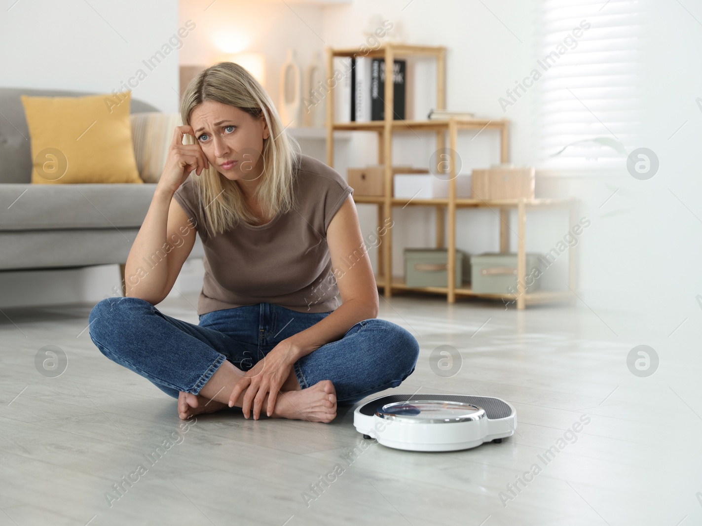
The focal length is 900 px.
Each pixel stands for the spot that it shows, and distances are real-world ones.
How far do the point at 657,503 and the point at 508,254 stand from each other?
8.48ft

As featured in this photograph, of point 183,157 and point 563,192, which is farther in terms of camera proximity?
point 563,192

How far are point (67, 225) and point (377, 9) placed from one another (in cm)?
212

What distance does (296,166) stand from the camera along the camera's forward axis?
1761mm

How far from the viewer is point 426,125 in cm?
404

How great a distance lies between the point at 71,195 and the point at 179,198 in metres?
1.48

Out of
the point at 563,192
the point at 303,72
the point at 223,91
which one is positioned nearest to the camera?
the point at 223,91

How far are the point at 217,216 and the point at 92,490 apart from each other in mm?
637

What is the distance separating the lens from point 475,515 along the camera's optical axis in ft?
3.73

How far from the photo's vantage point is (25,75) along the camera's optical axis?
3.73m

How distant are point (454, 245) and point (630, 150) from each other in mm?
811

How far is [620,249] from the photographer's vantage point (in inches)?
137

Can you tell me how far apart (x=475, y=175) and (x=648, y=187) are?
29.9 inches

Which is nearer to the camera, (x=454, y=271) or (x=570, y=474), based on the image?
(x=570, y=474)

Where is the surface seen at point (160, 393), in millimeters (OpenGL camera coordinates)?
(-417, -285, -1968)

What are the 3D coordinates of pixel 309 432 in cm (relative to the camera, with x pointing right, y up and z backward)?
(-7, -30, -159)

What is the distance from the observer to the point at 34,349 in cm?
262

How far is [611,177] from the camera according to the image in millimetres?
3547

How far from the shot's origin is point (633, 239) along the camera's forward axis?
11.2 feet

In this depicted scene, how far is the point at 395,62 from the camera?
13.9ft

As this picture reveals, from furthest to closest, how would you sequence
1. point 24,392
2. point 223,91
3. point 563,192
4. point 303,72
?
point 303,72
point 563,192
point 24,392
point 223,91

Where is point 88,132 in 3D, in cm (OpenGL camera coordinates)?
(-102, 50, -348)

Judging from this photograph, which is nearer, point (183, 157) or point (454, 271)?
point (183, 157)
